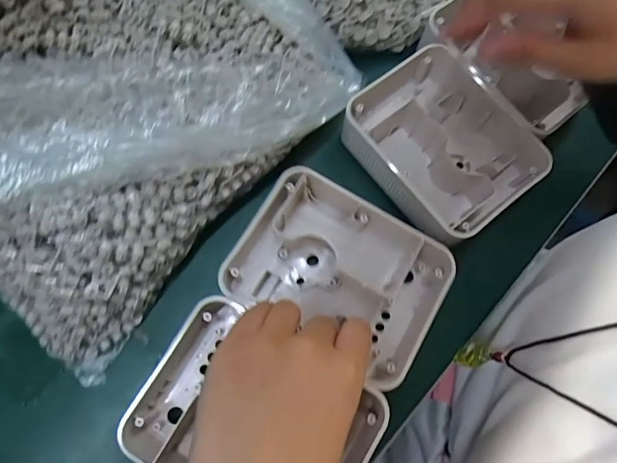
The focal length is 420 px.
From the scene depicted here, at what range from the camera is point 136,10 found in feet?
0.99

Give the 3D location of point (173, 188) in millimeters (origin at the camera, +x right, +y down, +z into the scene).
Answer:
(-84, -27, 258)

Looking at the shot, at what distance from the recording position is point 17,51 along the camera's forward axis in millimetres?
291

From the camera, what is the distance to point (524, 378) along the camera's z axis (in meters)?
0.20

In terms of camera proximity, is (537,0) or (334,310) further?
(334,310)

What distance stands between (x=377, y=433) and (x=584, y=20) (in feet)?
0.77

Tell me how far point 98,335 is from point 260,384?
0.15 m

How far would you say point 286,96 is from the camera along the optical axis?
0.28m

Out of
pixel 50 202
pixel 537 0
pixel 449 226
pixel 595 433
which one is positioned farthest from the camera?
pixel 449 226

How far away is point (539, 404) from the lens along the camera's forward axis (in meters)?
0.18

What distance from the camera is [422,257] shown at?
29.8 centimetres

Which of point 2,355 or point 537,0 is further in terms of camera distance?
point 2,355

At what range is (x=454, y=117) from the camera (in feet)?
1.09

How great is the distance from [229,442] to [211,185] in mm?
156

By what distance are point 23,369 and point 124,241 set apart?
0.399ft

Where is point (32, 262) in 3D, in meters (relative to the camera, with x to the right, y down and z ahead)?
(-0.163, 0.018, 0.245)

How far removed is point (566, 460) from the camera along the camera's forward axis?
152mm

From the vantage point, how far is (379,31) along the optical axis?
12.93 inches

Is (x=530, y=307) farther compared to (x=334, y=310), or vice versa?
(x=334, y=310)

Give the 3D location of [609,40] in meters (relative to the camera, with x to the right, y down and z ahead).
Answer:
(0.144, -0.092, 0.200)

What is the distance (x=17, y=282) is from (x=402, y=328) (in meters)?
0.24

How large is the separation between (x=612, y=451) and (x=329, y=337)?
118mm

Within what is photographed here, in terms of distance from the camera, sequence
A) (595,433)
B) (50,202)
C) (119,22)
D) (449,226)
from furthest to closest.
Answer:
(119,22), (449,226), (50,202), (595,433)
